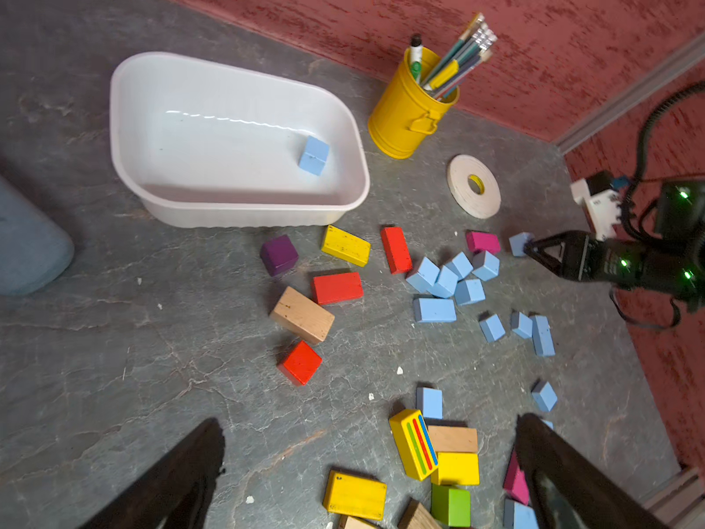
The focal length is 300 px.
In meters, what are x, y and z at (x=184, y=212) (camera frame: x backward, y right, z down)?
(-0.272, -0.147, -0.043)

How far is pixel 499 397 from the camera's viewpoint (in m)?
0.414

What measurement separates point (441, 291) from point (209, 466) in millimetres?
360

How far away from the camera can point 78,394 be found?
0.249 m

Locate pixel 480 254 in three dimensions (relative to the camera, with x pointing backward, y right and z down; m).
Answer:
(-0.471, 0.209, -0.016)

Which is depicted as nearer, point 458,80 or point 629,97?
point 458,80

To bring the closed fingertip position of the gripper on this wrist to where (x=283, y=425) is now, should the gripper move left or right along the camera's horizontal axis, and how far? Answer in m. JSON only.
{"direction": "left", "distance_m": 0.073}

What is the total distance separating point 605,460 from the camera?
0.458 meters

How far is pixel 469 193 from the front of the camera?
20.55 inches

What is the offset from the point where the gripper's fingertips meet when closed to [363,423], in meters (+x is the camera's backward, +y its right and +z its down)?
(-0.232, 0.008, 0.114)

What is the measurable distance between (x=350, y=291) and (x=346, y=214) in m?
0.108

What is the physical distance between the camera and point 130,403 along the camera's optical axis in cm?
25.9

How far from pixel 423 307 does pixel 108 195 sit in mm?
364

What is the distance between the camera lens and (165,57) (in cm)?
30.3

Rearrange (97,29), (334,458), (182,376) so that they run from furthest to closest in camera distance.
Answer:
(97,29), (334,458), (182,376)

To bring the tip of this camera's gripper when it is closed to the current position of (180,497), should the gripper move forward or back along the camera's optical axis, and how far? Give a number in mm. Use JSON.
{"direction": "back", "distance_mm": 18}

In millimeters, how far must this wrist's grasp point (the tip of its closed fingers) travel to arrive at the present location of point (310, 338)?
227

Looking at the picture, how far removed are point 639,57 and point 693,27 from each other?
83 millimetres

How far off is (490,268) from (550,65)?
0.430 meters

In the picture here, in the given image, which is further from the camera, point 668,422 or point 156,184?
point 668,422

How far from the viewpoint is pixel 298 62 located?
466 millimetres

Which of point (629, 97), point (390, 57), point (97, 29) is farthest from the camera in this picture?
point (629, 97)

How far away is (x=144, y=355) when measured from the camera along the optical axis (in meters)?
0.273

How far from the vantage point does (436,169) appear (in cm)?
52.0

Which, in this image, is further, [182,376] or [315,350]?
[315,350]

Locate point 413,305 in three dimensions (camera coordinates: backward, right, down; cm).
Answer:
(-40.5, 8.5, 5.3)

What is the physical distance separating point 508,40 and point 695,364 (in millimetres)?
688
